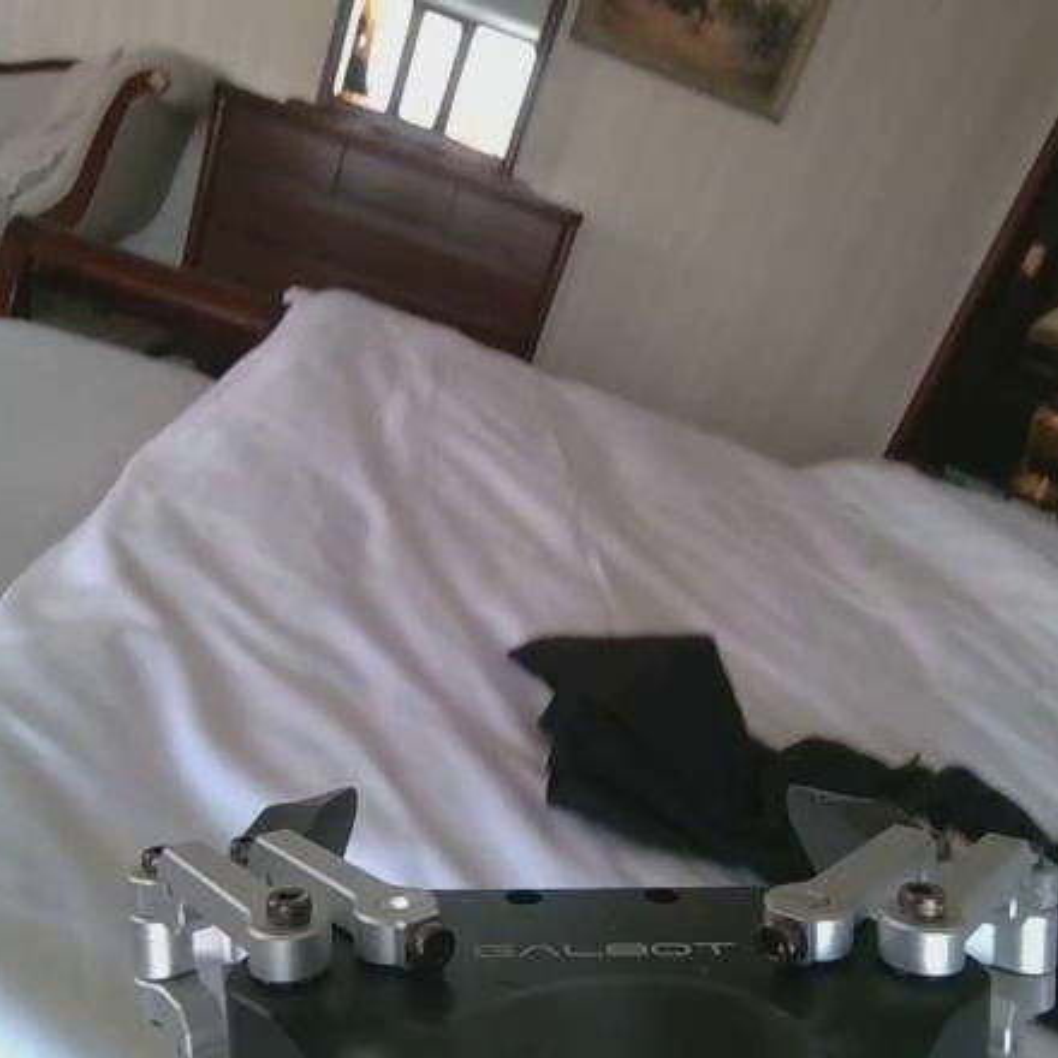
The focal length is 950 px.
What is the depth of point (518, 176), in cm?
333.0
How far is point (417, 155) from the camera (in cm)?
285.2
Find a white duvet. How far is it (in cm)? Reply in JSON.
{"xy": [287, 607], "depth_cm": 59.4}
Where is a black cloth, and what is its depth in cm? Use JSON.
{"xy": [655, 756], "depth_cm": 54.9}
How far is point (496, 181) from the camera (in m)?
2.932
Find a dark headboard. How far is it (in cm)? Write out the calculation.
Position in the image: (313, 198)
Edge pixels: (203, 179), (563, 265)
Apparent span = sqrt((563 - 203)^2 + (265 - 179)^2) = 370 px
Actual span ≈ 112.5 cm
Depth = focal length * actual span / apparent span = 950 * 112.5 / 370 = 288.9 cm
